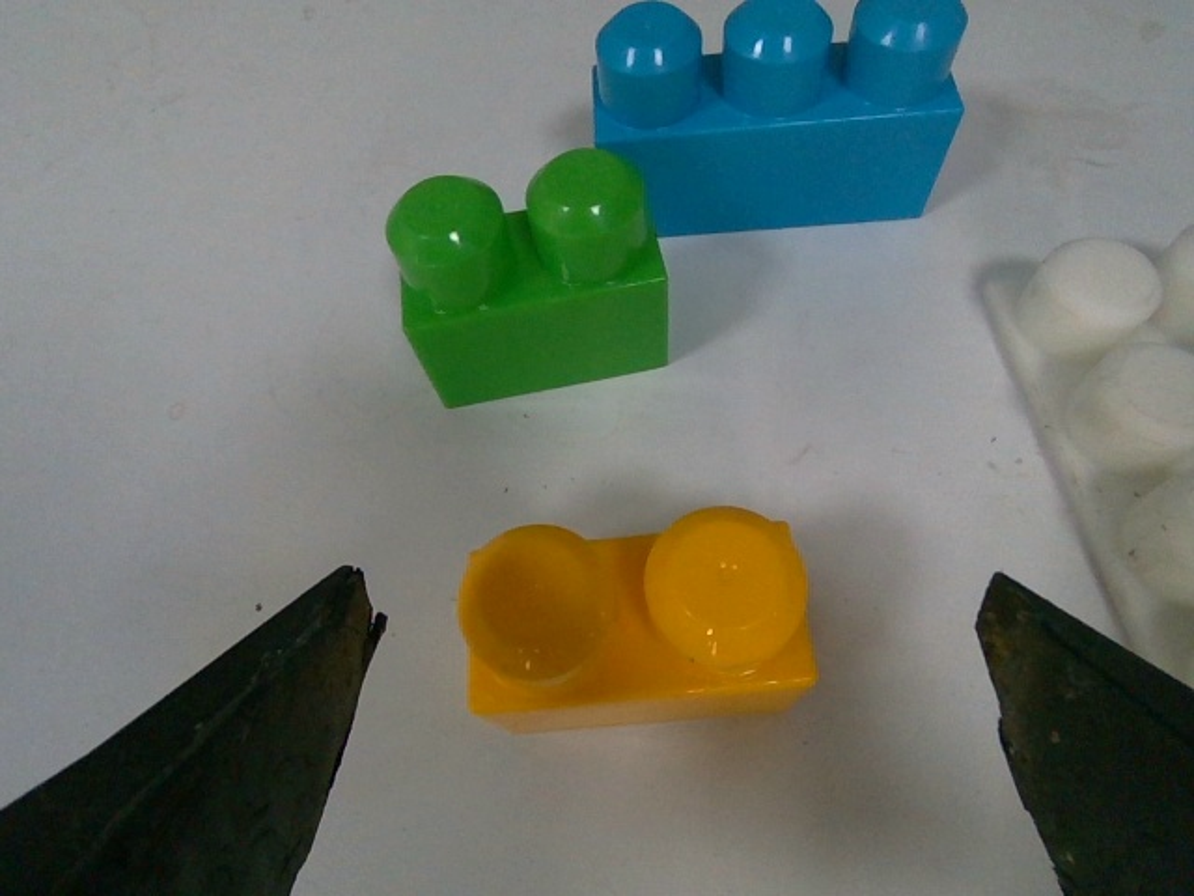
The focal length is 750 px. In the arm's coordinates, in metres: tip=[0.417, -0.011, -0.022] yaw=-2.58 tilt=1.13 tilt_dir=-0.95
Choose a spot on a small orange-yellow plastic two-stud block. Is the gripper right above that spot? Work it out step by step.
Small orange-yellow plastic two-stud block: pixel (681, 624)
Spot straight below the gripper: (672, 668)
Offset right in the image: about 0.002 m
Offset up in the image: about 0.003 m
Image right, in the arm's axes = (cos(yaw), sin(yaw)) = (cos(-2.58), sin(-2.58)) = (-0.846, -0.533)
Image up, in the arm's axes = (-sin(yaw), cos(yaw)) = (0.533, -0.846)
Move = offset right * image right + offset up * image up = 0.002 * (-0.846, -0.533) + 0.003 * (0.533, -0.846) = (0.000, -0.004) m
New position = tip + move = (0.417, -0.011) + (0.000, -0.004) = (0.417, -0.015) m
Distance to move = sqrt(0.000^2 + (-0.004)^2) = 0.004 m
Lined up (within 0.02 m)? 0.004 < 0.02, so yes
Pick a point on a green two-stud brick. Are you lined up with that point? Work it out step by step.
Green two-stud brick: pixel (545, 297)
Spot straight below the gripper: (672, 668)
Offset right in the image: about -0.024 m
Offset up in the image: about 0.084 m
Image right, in the arm's axes = (cos(yaw), sin(yaw)) = (cos(-2.58), sin(-2.58)) = (-0.846, -0.533)
Image up, in the arm's axes = (-sin(yaw), cos(yaw)) = (0.533, -0.846)
Move = offset right * image right + offset up * image up = -0.024 * (-0.846, -0.533) + 0.084 * (0.533, -0.846) = (0.065, -0.058) m
New position = tip + move = (0.417, -0.011) + (0.065, -0.058) = (0.482, -0.069) m
Distance to move = sqrt(0.065^2 + (-0.058)^2) = 0.087 m
Lined up (within 0.02 m)? 0.087 >= 0.02, so no
